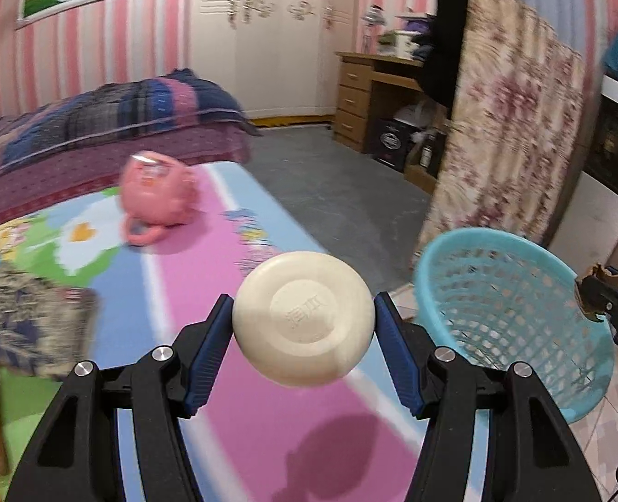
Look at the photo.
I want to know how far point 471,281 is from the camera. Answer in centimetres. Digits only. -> 33.1
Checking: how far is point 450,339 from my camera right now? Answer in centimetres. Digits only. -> 17.6
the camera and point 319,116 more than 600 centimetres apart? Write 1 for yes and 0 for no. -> 0
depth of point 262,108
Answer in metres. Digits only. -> 2.272
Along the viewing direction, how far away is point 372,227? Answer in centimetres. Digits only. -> 122.9
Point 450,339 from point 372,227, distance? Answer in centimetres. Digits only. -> 108.1
